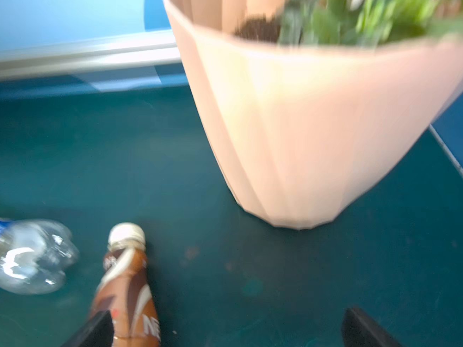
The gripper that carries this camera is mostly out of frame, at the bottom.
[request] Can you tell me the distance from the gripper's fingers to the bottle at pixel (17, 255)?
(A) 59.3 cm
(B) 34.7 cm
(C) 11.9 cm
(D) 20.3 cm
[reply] (D) 20.3 cm
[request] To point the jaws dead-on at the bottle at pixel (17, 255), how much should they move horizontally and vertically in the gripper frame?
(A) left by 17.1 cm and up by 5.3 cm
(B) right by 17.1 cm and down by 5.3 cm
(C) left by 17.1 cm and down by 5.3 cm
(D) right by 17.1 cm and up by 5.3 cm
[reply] (C) left by 17.1 cm and down by 5.3 cm
